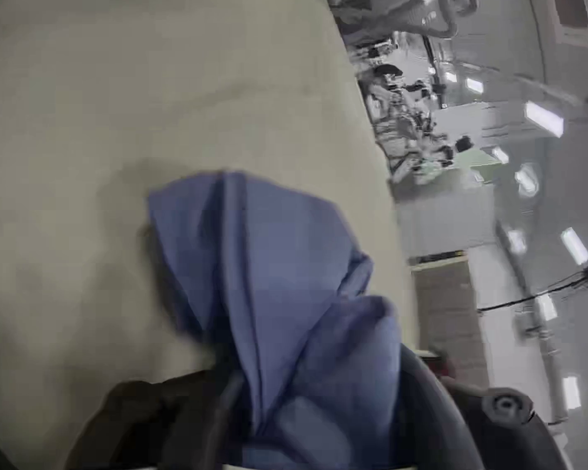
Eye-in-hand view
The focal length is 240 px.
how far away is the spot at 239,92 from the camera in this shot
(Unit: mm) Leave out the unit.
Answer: 131
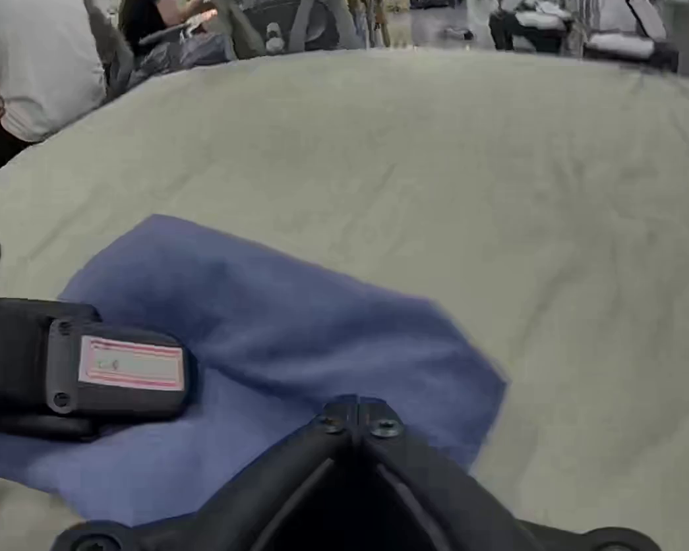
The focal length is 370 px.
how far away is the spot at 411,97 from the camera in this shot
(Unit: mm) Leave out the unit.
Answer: 505
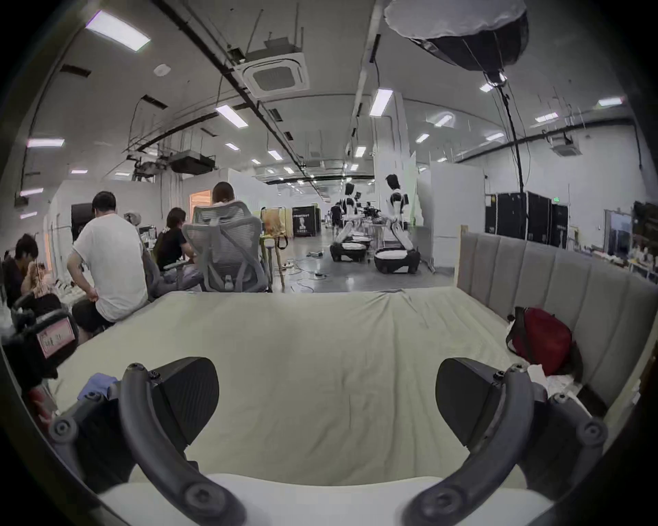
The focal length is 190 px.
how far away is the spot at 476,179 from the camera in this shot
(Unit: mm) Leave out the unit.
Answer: 2313
